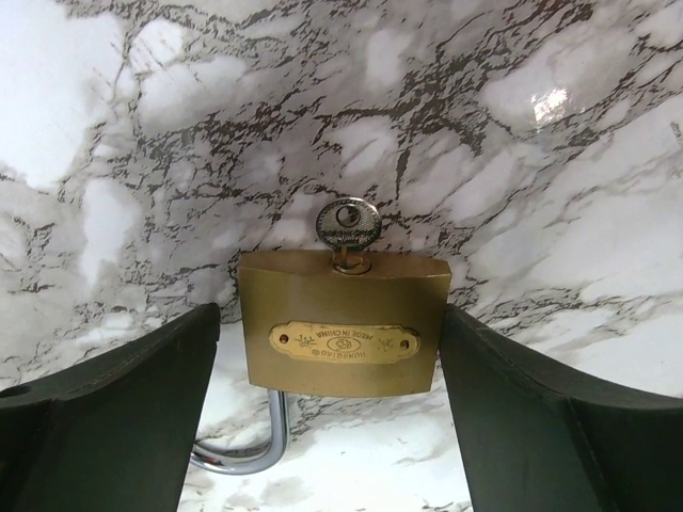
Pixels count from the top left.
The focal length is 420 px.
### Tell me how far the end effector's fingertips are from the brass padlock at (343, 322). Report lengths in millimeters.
19

